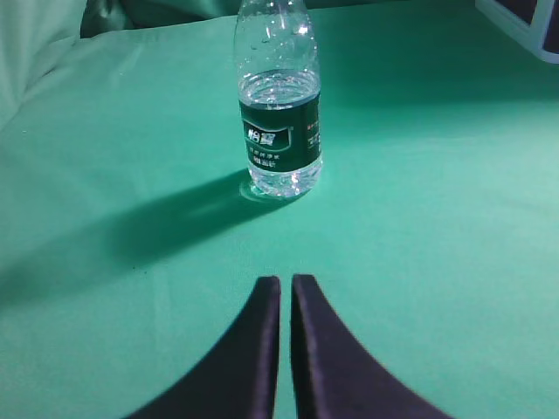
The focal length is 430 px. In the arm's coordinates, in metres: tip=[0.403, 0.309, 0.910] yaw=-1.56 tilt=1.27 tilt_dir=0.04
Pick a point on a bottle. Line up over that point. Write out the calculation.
Bottle: at (276, 50)
Going straight down, the gripper lands: below the picture
Offset right in the picture: about -0.006 m
Offset up in the picture: about 0.199 m
Picture right, in the arm's axes = (cos(yaw), sin(yaw)) = (cos(-1.56), sin(-1.56)) = (0.011, -1.000)
Picture up, in the arm's axes = (-sin(yaw), cos(yaw)) = (1.000, 0.011)
Move = offset right * picture right + offset up * picture up = -0.006 * (0.011, -1.000) + 0.199 * (1.000, 0.011) = (0.199, 0.008) m
Goal = tip + move = (0.403, 0.309) + (0.199, 0.008) = (0.602, 0.317) m
Length of the move = sqrt(0.199^2 + 0.008^2) = 0.199 m
Lined up to begin with (within 0.02 m)? 0.199 >= 0.02, so no
